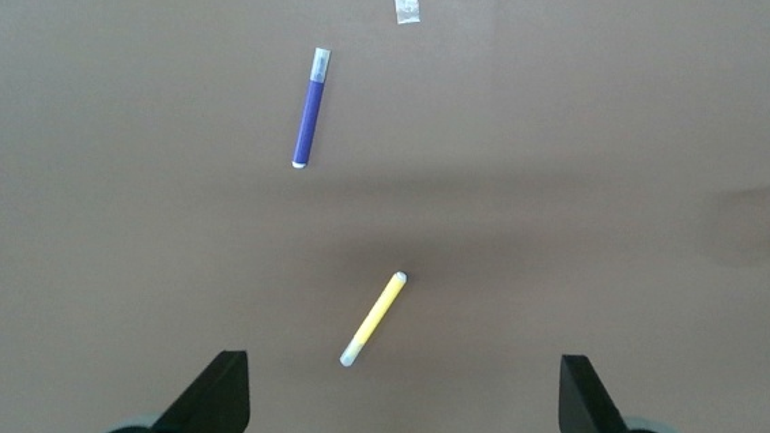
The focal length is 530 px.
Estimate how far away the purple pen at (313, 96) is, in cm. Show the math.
True size ~ 13.2 cm
Endpoints: (299, 168), (323, 50)
Apparent size = sqrt((323 - 299)**2 + (168 - 50)**2) = 120 px
Depth = focal length * true size / apparent size = 530 * 13.2 / 120 = 58.3 cm
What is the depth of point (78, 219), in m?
0.595
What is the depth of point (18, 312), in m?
0.612
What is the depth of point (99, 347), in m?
0.622
